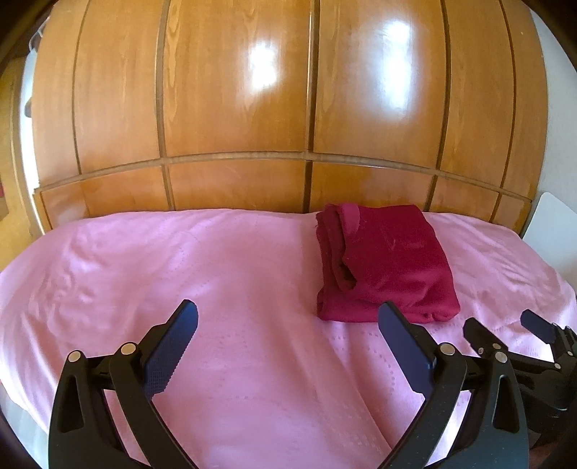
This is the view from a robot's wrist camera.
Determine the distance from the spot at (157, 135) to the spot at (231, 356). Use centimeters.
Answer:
Somewhere around 53.3 centimeters.
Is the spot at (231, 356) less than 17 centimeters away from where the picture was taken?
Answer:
no
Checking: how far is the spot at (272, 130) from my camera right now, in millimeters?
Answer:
Looks like 462 millimeters.
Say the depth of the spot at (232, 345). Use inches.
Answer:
About 9.2 inches from the camera.
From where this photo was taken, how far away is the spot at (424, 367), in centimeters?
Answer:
Estimated at 6.1 centimeters.
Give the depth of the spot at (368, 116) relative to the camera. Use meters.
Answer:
I'd estimate 0.433 meters.
